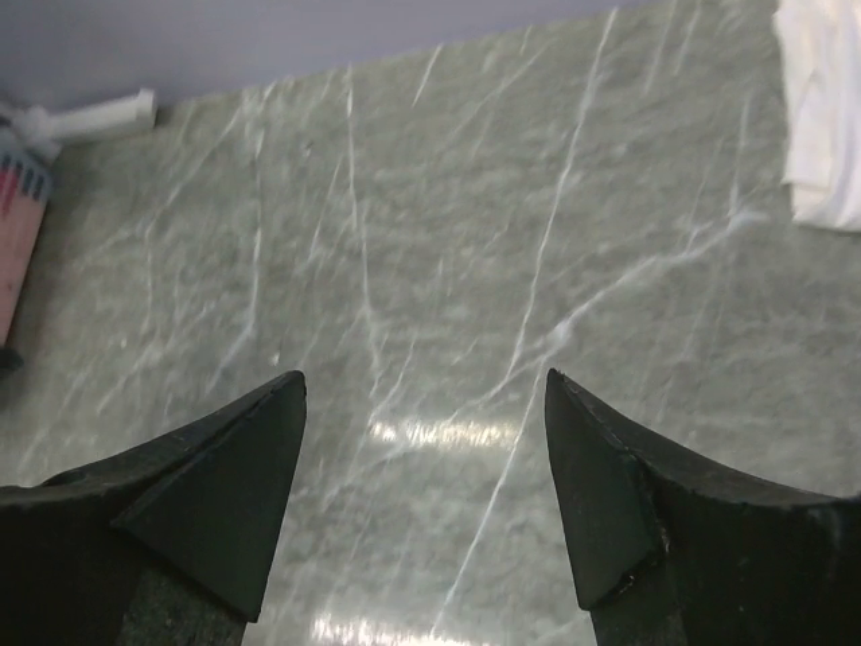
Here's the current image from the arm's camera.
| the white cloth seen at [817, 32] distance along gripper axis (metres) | 0.299 |
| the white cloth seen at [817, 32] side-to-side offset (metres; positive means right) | 0.259 |
